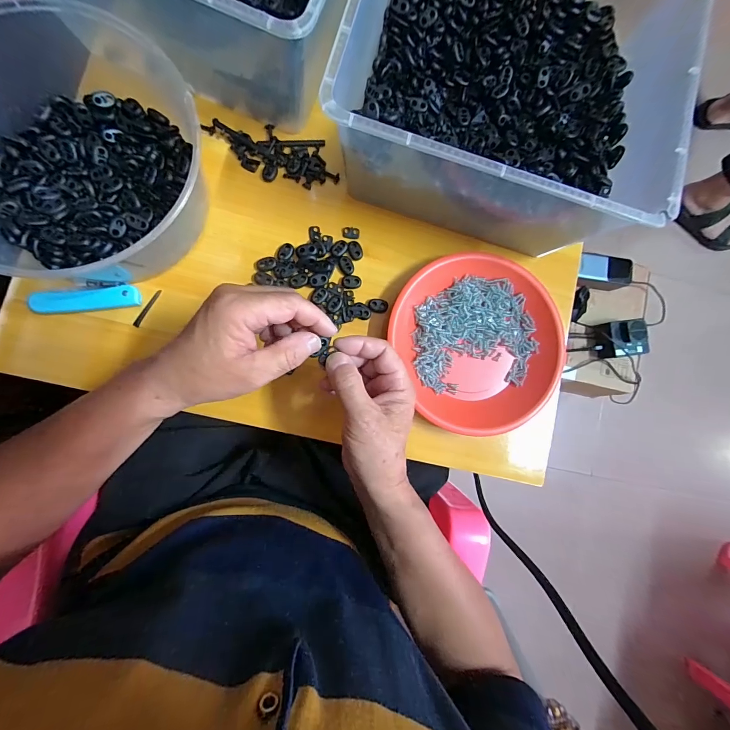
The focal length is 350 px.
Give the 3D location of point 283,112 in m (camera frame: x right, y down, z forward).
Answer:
(-0.090, -0.281, 0.384)

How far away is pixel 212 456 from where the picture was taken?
0.414 m

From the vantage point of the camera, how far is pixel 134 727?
17.0 centimetres

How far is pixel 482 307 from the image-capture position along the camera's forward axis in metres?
0.391

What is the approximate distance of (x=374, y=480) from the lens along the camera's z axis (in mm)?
285

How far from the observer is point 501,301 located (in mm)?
395

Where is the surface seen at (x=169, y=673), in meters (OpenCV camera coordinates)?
(-0.107, 0.170, 0.197)

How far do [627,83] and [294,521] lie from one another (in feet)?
1.904

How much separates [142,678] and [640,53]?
2.166 ft

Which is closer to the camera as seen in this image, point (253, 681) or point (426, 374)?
point (253, 681)

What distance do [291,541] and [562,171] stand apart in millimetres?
453

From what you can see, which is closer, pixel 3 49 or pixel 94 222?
pixel 94 222

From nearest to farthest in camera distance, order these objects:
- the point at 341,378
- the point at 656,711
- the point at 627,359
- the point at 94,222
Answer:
the point at 341,378 → the point at 94,222 → the point at 627,359 → the point at 656,711

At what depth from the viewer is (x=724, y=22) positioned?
990 mm

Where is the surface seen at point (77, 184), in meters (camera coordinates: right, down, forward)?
(-0.288, -0.181, 0.350)

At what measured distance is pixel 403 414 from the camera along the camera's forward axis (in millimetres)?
293

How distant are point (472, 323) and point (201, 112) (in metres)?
0.373

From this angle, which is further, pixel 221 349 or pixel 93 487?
pixel 93 487

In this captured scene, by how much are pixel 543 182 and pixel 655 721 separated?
166.8cm

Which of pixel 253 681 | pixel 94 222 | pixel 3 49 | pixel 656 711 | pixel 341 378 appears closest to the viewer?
pixel 253 681

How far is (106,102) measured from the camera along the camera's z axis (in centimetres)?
34.8

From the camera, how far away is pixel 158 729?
0.563 ft

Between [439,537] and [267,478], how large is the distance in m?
0.211
